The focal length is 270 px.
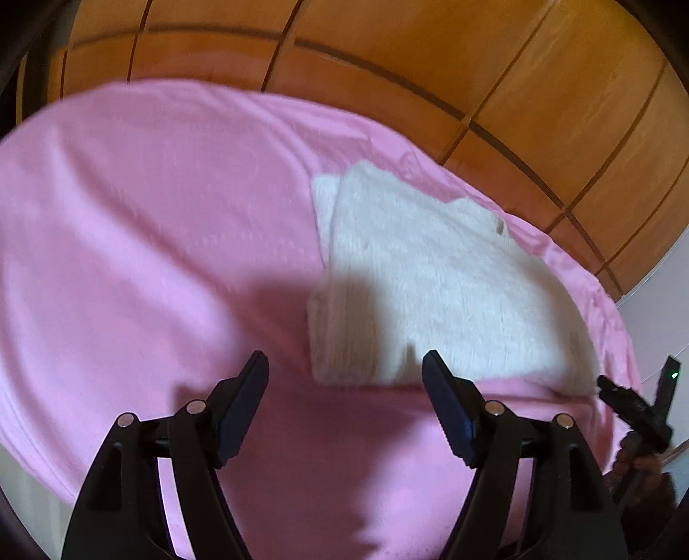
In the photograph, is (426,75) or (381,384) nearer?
(381,384)

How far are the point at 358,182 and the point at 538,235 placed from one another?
537 millimetres

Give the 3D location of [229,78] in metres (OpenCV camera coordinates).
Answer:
(-0.210, -0.386, 0.342)

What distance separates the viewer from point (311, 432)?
120mm

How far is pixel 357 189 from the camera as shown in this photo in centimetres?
23.6

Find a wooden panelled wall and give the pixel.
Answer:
(431, 65)

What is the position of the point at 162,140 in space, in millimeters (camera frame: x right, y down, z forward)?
(-192, -157, 201)

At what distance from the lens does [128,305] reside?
0.111 meters

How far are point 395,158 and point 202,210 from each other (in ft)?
1.088

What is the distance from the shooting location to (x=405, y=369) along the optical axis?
143mm

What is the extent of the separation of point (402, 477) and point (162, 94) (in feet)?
1.759

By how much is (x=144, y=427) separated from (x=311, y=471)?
0.081 meters

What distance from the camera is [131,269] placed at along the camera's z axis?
0.402 feet

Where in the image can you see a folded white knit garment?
(431,284)

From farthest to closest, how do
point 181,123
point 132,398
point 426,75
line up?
point 426,75 → point 181,123 → point 132,398

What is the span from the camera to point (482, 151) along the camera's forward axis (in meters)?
0.429

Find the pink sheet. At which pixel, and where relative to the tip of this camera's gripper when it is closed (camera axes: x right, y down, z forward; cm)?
(151, 241), offset (-12.6, -6.5, 0.9)

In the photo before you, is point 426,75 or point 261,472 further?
point 426,75

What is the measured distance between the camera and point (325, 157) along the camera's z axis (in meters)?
0.296

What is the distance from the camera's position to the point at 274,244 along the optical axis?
187 millimetres
